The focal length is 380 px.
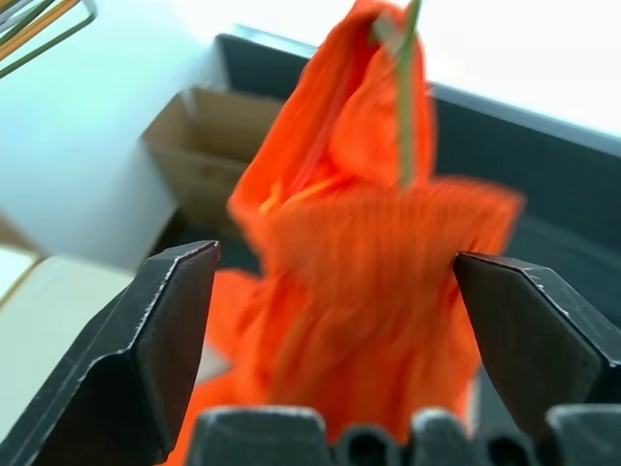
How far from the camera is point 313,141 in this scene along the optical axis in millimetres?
117

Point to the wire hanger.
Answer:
[407, 97]

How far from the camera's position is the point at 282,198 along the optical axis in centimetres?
11.4

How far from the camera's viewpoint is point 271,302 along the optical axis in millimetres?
116

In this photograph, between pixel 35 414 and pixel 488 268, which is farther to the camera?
pixel 488 268

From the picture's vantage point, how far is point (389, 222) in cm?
9.4

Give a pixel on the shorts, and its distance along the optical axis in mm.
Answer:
(359, 273), 99 mm

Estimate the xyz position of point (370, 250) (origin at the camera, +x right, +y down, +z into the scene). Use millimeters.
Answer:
(16, 5, 96)

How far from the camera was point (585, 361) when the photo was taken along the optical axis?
0.201 ft

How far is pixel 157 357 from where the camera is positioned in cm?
6.5

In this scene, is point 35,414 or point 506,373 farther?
point 506,373

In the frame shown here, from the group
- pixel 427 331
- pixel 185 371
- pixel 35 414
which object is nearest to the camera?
pixel 35 414

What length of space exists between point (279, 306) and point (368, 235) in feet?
0.13

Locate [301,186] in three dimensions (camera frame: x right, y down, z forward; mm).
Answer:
(-1, -14, 115)

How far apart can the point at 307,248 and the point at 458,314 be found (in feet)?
0.14

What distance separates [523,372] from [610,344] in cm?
1.6

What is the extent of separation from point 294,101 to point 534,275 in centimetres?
8.2

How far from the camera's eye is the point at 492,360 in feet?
0.27

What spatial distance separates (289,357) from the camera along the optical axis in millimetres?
114
